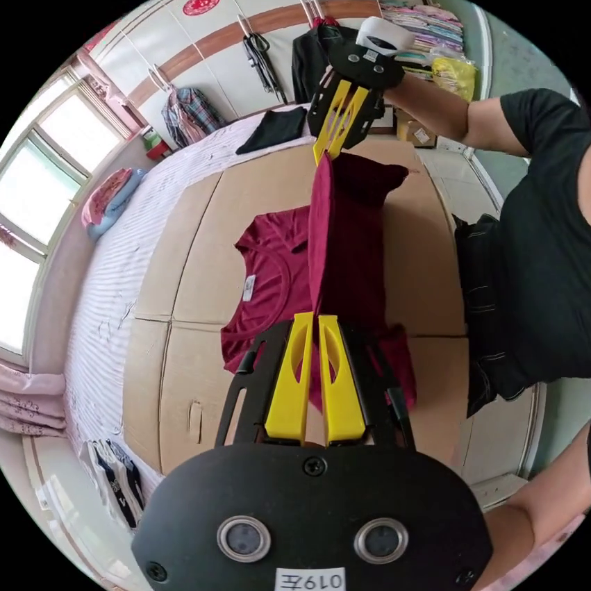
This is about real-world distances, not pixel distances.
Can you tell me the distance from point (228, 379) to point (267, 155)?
3.342 feet

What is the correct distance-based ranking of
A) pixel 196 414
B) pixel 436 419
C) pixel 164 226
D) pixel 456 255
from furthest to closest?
pixel 164 226 → pixel 196 414 → pixel 456 255 → pixel 436 419

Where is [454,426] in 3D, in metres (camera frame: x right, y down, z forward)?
(0.367, 0.294, 0.290)

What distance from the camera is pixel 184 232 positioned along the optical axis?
0.857 m

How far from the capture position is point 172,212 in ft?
3.283

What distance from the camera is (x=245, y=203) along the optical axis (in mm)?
755

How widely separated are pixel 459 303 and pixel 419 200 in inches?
13.89

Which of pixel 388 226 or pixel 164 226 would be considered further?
pixel 164 226

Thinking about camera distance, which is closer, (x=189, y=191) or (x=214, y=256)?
(x=214, y=256)

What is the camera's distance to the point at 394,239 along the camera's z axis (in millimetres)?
498

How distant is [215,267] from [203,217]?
34.3 cm

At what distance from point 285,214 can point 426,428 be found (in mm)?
726

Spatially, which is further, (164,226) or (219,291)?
(164,226)

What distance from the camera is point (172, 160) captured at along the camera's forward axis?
1.585m

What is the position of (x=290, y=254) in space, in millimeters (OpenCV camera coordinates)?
(-15, -120, 569)

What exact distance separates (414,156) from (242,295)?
849mm

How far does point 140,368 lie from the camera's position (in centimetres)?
65.6

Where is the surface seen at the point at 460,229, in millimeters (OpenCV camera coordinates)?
(496, -217, 452)

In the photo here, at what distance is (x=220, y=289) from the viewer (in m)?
0.635

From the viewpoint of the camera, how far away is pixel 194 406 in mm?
518

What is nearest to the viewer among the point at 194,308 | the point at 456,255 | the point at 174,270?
the point at 456,255

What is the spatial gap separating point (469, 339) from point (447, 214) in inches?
15.22

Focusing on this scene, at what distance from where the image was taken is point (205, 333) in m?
0.596
